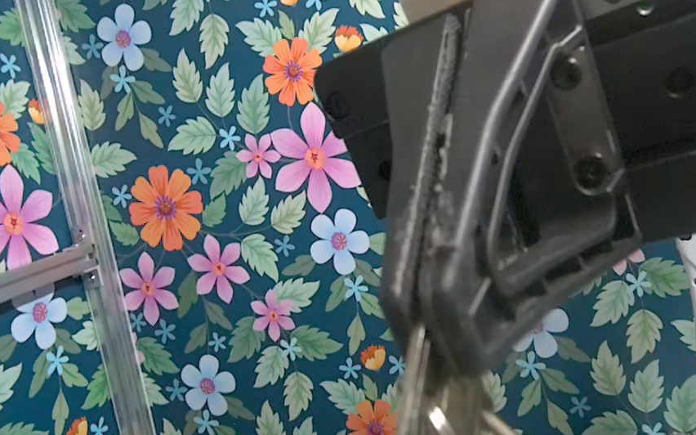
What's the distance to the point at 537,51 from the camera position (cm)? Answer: The depth is 10.3 cm.
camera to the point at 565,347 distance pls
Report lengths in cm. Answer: Approximately 74.1 cm.
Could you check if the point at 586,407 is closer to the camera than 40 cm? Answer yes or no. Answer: No
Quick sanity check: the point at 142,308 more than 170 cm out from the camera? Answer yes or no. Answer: No
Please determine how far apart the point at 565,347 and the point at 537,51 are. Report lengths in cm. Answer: Close to 71.8 cm.
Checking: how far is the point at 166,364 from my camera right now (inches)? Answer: The camera is 36.0 in from the point at 166,364.
